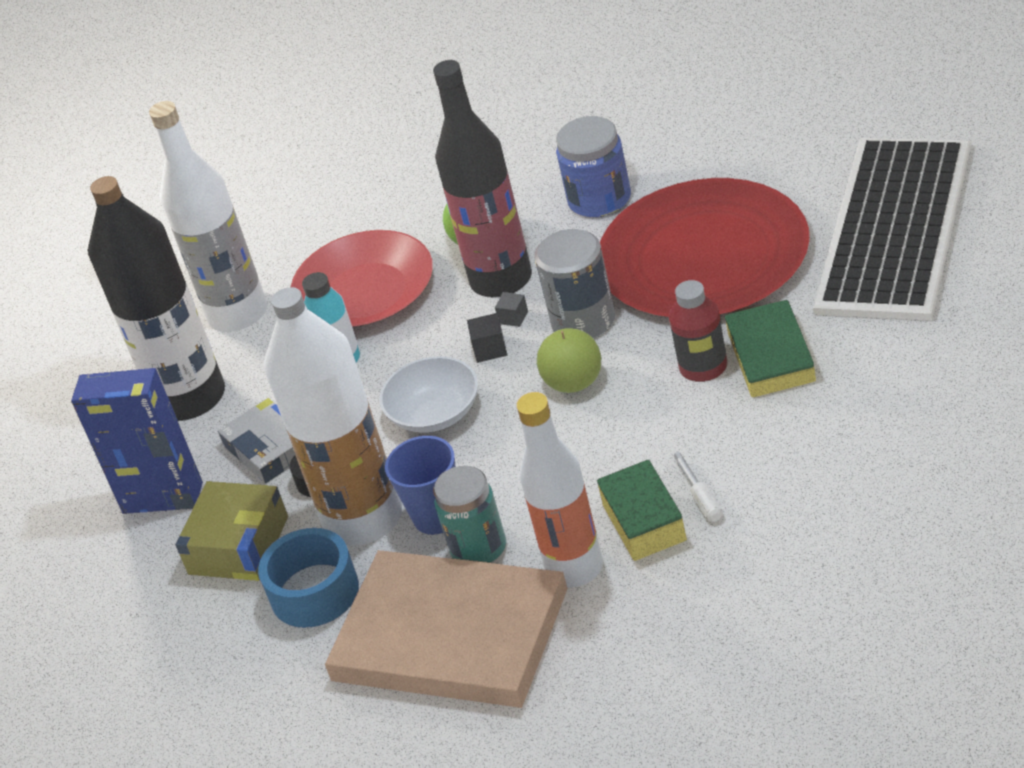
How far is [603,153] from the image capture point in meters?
2.570

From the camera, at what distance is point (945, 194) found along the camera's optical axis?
2.513m

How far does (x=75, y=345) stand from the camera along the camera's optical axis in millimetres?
2647

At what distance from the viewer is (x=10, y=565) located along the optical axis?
2392 millimetres

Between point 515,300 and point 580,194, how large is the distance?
0.179 meters

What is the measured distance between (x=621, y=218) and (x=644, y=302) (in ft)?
0.508

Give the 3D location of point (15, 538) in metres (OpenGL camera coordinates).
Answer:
(-0.546, -0.170, -2.422)

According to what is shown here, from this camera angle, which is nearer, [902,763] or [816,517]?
[902,763]

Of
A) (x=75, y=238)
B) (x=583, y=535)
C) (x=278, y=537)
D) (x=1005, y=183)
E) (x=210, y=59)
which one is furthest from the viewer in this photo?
(x=210, y=59)

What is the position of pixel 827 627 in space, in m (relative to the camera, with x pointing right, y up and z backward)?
(0.303, -0.234, -2.112)

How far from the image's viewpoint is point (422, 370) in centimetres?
246.1

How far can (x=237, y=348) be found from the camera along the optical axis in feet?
8.480

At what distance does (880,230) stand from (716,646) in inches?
23.81

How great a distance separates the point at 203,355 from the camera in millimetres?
2477

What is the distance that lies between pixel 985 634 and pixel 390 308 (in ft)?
2.751

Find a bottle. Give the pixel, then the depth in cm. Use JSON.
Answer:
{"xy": [152, 301], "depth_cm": 239.2}

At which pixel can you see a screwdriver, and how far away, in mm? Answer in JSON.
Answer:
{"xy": [700, 492], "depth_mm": 2249}

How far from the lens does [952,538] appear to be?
2.163 metres

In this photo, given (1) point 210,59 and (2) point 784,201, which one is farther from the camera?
(1) point 210,59
